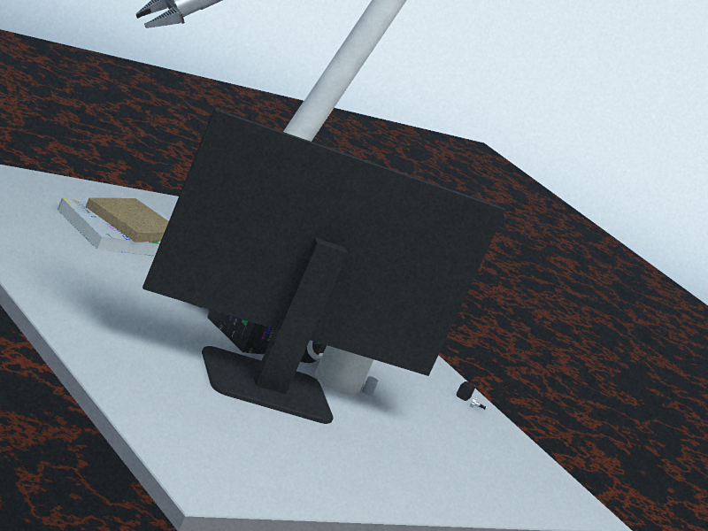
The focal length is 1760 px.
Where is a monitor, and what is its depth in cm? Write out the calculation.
Position in the image: (316, 258)
Endpoints: (165, 232), (449, 330)
Size in the image = √((449 - 165)² + (330 - 232)²) = 300 px
Actual size ≈ 52.1 cm
Distance from the camera = focal length · actual size / size in the image = 1760 · 52.1 / 300 = 305.7 cm
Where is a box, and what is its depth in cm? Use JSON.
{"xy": [130, 218], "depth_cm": 334.0}
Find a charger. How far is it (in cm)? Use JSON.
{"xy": [465, 390], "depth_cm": 329.9}
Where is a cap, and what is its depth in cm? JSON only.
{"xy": [370, 386], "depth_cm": 312.9}
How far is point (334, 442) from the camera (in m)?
2.885
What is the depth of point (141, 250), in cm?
332.0
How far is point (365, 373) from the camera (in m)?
3.102
